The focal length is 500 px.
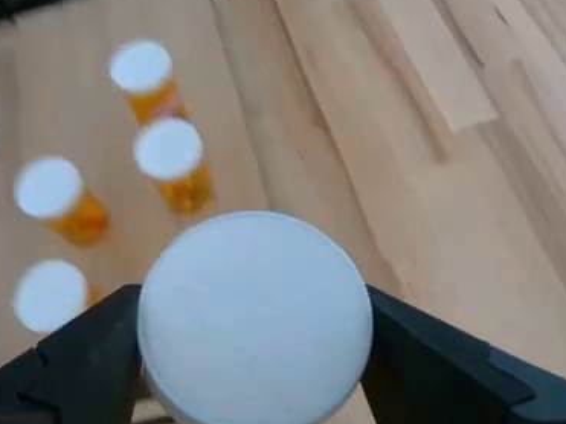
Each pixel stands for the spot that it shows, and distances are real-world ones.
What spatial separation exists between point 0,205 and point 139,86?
20.4 cm

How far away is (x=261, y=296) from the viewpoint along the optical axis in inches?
3.74

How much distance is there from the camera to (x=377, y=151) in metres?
0.439

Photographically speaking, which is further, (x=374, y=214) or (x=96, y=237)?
(x=374, y=214)

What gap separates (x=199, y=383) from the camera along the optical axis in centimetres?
8.7

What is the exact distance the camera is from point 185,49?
1.447 feet

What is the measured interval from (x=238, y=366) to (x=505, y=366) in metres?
0.042

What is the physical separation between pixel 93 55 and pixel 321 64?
0.215 m

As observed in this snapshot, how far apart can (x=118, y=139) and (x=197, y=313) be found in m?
0.349

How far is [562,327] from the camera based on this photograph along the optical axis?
14.78 inches

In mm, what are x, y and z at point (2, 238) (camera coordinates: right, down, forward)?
(-256, 24, 418)

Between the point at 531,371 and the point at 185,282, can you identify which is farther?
the point at 185,282

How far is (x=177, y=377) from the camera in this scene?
87 millimetres

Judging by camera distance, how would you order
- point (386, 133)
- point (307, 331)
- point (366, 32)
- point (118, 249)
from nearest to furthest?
point (307, 331) → point (118, 249) → point (386, 133) → point (366, 32)

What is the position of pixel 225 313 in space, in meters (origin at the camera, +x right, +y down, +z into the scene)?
(-0.011, 0.019, 0.093)

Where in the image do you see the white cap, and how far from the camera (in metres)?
[252, 321], 0.093 metres

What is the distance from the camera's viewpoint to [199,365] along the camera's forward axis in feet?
0.291

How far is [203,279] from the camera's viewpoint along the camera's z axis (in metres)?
0.096
